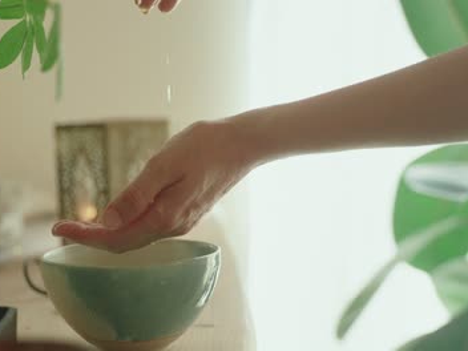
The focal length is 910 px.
<question>Which is closer to the camera if you compare the spot at 297,125 and the candle holder?</question>
<answer>the spot at 297,125</answer>
<question>What is the depth value of the spot at 137,204?</question>
<answer>about 53.2cm</answer>
<question>In this picture, how far from the camera is the spot at 372,19?</question>
<answer>about 108.5cm</answer>
<question>Along the viewing direction, how far away is the spot at 174,23?</question>
<answer>about 131.7cm</answer>
